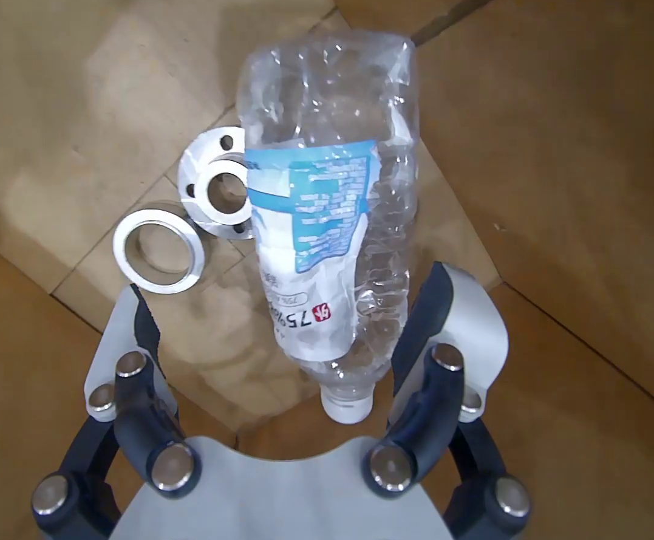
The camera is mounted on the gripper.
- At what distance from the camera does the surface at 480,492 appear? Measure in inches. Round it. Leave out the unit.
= 3
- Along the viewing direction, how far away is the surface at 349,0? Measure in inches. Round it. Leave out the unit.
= 4
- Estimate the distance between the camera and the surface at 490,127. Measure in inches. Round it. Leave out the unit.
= 4
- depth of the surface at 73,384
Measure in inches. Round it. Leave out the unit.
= 6
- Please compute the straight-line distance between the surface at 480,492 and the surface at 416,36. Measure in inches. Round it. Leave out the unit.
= 5
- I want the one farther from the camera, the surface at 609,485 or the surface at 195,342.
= surface at 195,342
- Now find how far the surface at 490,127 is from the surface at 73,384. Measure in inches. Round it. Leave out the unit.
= 9
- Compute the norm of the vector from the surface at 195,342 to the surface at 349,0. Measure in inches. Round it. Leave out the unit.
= 8
